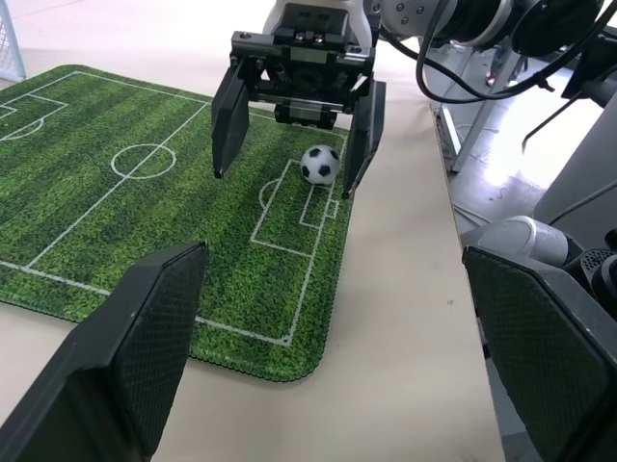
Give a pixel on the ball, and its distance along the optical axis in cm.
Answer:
(320,163), 21 cm
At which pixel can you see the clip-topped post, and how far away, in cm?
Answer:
No clip-topped post visible
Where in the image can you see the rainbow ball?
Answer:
Not in view
